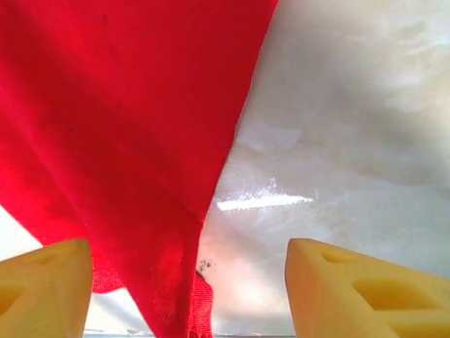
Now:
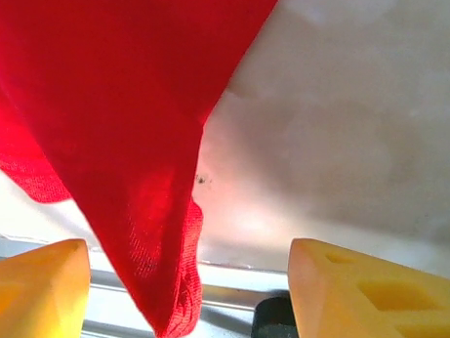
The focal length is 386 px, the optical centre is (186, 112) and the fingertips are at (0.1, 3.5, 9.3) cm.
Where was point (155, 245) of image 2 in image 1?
[172, 302]
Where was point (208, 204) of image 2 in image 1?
[216, 283]
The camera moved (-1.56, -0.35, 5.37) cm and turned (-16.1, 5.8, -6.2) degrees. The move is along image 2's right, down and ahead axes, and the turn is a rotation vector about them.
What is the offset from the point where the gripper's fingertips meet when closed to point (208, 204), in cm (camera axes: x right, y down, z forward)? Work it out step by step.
Same point in image 1: (216, 283)
Lens distortion: small
Corrected for the turn = (216, 283) rotated by (16.1, -5.8, 6.2) degrees = (164, 165)
Parallax in x = 164 - 208 = -44 px
Pixels from centre = 164 - 186 = -22 px
Depth = (focal length * move right - pixels from centre * move ahead) / parallax = (386 * (-1.56) - (-22) * 5.37) / (-44) = (-602.16 - (-118.14)) / (-44) = -484.02 / (-44) = 11.0 cm
Right of the camera = (x - centre x) * depth / focal length = (208 - 186) * 11.0 / 386 = 0.6 cm
Down from the camera = (y - centre y) * depth / focal length = (204 - 112) * 11.0 / 386 = 2.6 cm
From the fingertips = (right, down, depth) - fingertips = (0.6, 2.6, 11.0) - (0.1, 3.5, 9.3) = (0.5, -0.9, 1.7) cm
Between the fingers? no
